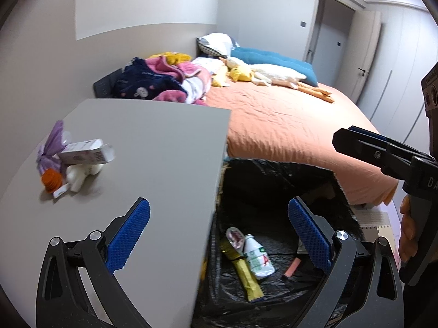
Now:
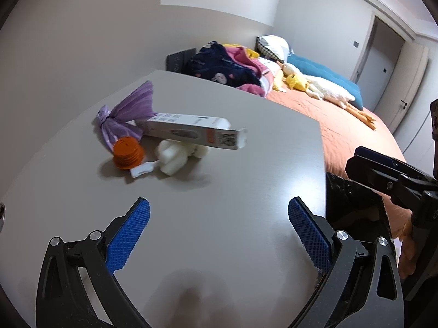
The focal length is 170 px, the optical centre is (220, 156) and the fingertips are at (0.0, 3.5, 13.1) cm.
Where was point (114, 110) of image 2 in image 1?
[44, 148]
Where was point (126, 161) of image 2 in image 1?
[49, 187]
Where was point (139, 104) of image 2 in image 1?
[55, 141]
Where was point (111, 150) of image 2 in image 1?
[41, 180]
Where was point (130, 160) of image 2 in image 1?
[51, 186]
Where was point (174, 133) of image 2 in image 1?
[75, 159]
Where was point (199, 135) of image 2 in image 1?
[85, 157]
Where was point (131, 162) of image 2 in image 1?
[53, 187]
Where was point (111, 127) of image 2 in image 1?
[45, 162]
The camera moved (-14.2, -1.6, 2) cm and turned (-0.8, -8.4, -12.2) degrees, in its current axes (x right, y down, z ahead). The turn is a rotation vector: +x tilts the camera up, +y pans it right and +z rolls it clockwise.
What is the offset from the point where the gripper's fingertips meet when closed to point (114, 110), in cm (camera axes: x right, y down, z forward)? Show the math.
Same point in image 1: (44, 148)
Lens distortion: too large to triangulate
Depth ≈ 23.1 cm
Right of the camera ≈ -17.1 cm
Down from the camera ≈ -7.4 cm
From the fingertips = (right, down, depth) − fingertips = (-17.1, -7.4, 23.1) − (0.0, 3.5, 13.1) = (-17.1, -10.9, 10.0) cm
If I closed now, would that point be between the fingertips? no
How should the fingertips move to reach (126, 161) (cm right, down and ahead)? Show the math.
Same point in image 1: (49, 187)
Lens distortion: too large to triangulate
Depth ≈ 18.8 cm
Right of the camera ≈ -11.6 cm
Down from the camera ≈ 0.7 cm
From the fingertips = (right, down, depth) − fingertips = (-11.6, 0.7, 18.8) − (0.0, 3.5, 13.1) = (-11.6, -2.8, 5.7) cm
If I closed now, would that point be between the fingertips? no
